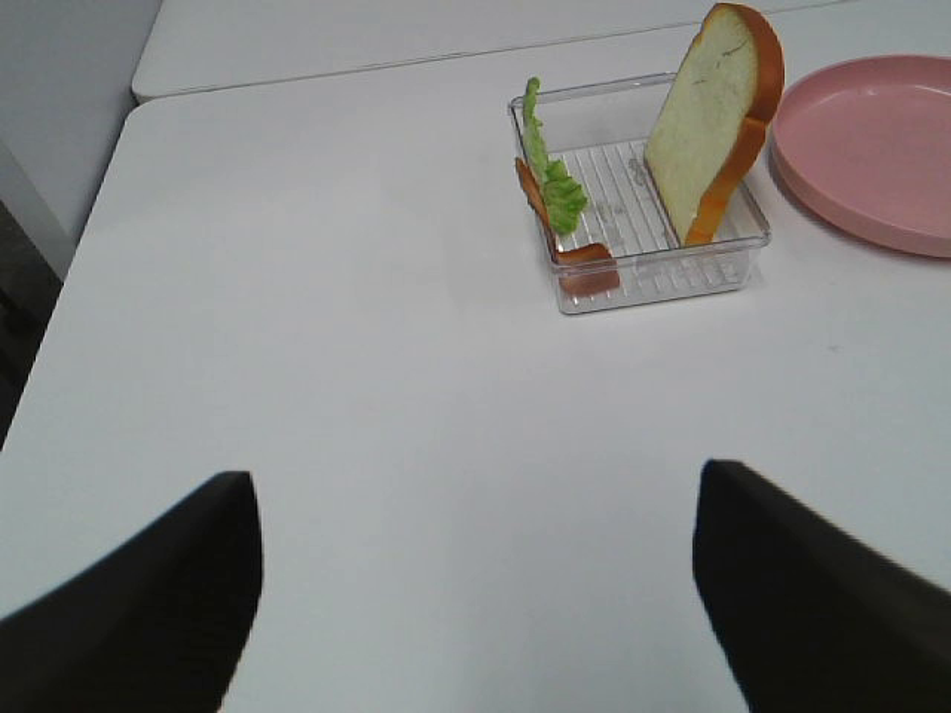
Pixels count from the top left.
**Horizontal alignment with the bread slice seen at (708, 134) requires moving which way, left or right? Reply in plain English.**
To center on the bread slice seen at (708, 134), the arm must translate right.

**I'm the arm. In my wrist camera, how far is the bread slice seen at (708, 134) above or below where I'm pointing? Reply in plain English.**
Measured in the wrist cam image, the bread slice seen at (708, 134)'s vertical distance from the end effector's aim line is 0.019 m up.

